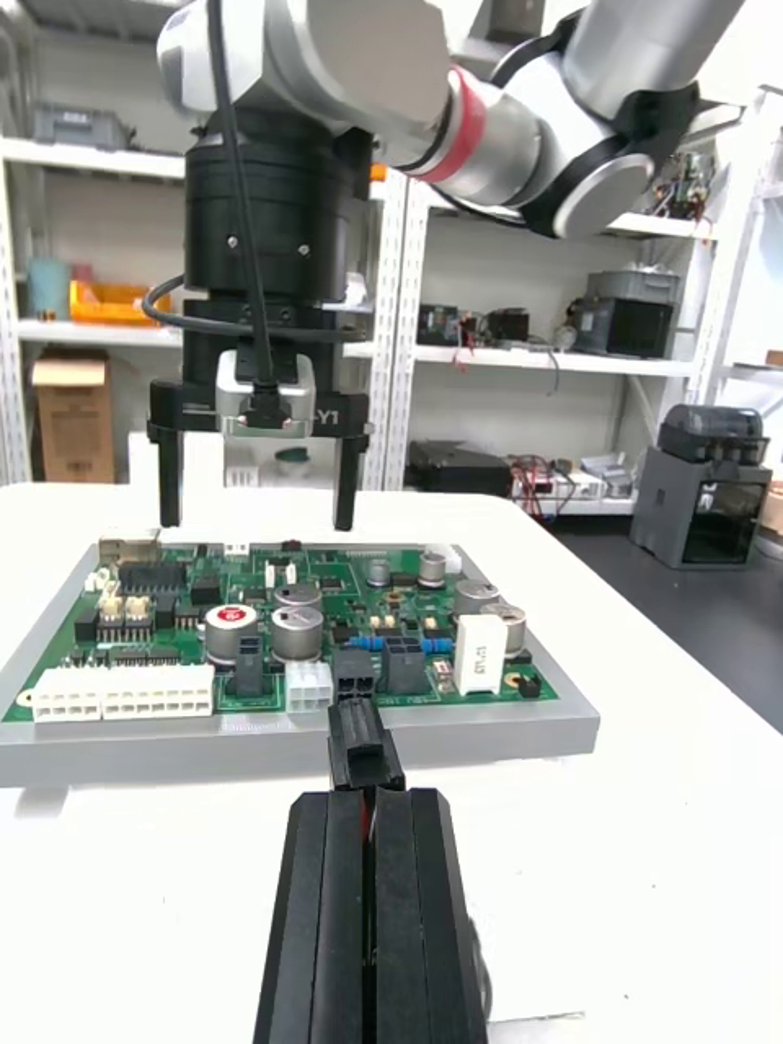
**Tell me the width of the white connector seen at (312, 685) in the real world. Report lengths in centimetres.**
1.4 centimetres.

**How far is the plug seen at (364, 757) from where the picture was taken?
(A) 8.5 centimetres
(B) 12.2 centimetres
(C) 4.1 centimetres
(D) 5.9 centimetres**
(B)

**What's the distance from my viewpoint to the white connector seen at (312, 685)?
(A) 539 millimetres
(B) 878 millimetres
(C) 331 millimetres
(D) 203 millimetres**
(D)

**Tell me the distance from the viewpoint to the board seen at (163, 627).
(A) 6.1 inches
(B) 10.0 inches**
(B)

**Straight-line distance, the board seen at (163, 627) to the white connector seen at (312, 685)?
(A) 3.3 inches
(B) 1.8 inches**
(A)

